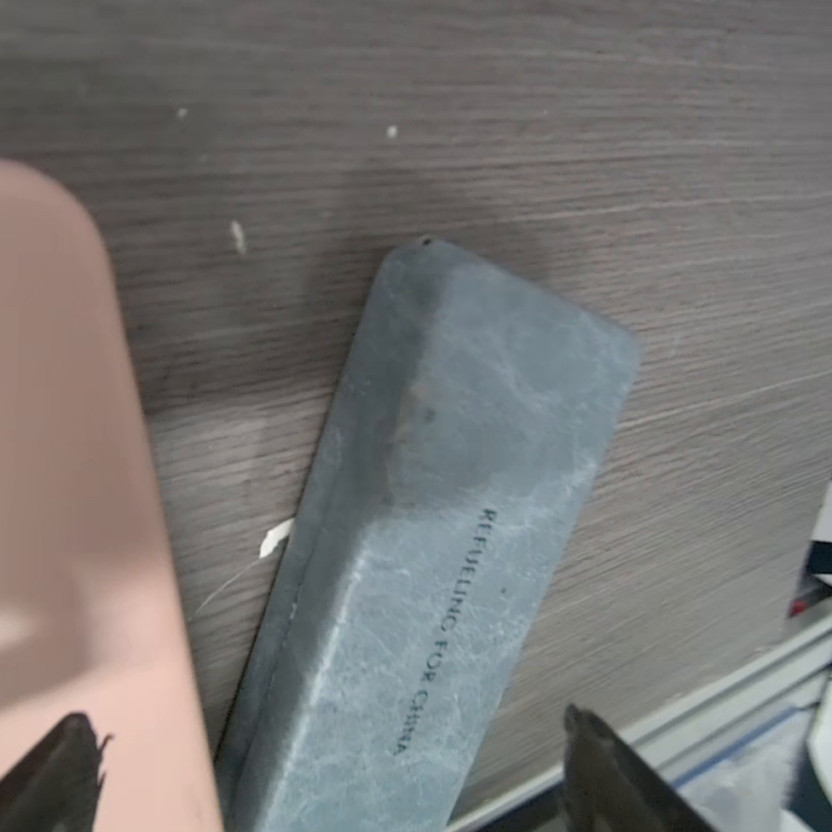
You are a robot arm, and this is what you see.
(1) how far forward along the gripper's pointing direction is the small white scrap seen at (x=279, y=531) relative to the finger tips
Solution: 2.2 inches.
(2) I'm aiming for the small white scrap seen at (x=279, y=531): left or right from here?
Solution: Left.
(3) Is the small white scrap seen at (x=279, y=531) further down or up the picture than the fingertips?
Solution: Up.
